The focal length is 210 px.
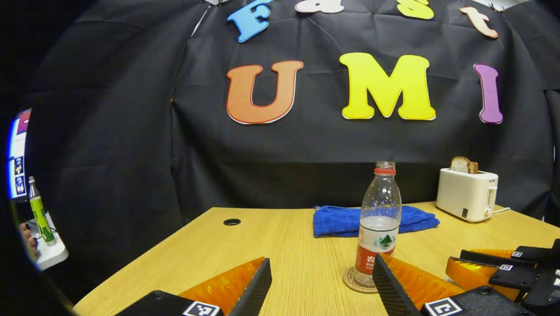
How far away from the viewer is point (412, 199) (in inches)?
22.70

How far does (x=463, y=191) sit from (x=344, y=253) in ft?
1.274

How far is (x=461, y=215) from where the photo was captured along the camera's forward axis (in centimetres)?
37.0

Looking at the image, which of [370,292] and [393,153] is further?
[393,153]

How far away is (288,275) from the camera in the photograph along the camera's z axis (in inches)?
10.98

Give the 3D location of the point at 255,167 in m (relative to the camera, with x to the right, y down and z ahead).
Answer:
(-0.081, 0.036, 0.679)

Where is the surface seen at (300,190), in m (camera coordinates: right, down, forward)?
(0.064, 0.119, 0.653)

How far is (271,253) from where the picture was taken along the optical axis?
357 mm

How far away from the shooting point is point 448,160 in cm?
52.1

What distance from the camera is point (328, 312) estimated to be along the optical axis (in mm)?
177

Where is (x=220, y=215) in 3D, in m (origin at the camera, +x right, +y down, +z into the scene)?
(-0.196, 0.199, 0.613)

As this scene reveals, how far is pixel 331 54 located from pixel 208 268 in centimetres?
76.9

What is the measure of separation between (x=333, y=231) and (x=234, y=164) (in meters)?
0.423

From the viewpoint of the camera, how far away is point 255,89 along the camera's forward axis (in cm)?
69.7

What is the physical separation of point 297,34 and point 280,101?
344 millimetres

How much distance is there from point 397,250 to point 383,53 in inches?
27.42

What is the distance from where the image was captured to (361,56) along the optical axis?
59.4 cm

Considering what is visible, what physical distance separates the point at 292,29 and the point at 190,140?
63.1 centimetres

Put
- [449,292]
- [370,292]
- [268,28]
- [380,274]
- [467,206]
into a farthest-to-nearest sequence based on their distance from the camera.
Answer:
1. [268,28]
2. [467,206]
3. [370,292]
4. [380,274]
5. [449,292]

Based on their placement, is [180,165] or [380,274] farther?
[180,165]

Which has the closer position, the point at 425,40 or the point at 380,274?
the point at 380,274

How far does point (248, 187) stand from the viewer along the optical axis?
696mm

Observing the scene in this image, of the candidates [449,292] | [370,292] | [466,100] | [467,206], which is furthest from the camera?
[466,100]
